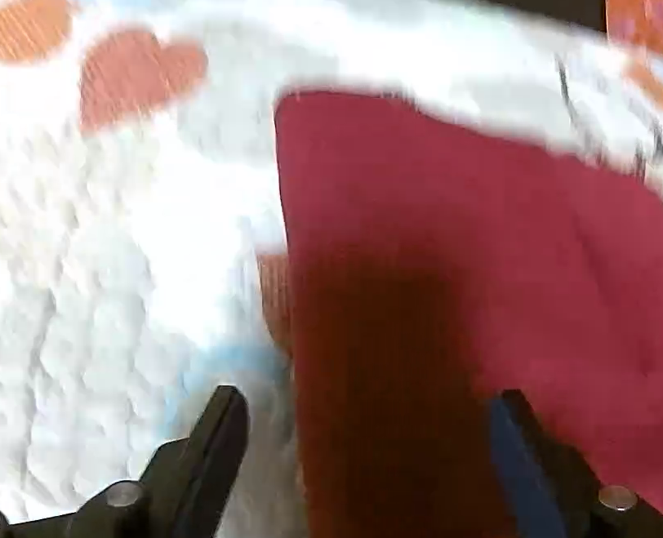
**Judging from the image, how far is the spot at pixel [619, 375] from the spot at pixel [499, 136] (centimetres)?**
11.9 cm

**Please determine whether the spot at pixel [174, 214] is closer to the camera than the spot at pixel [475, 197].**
no

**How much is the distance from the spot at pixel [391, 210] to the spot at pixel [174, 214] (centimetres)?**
11.3 cm

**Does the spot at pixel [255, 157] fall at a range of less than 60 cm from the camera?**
yes

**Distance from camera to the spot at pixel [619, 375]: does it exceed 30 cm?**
no

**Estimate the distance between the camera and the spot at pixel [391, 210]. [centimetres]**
18.9 cm

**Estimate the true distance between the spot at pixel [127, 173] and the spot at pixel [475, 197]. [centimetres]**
17.3 cm

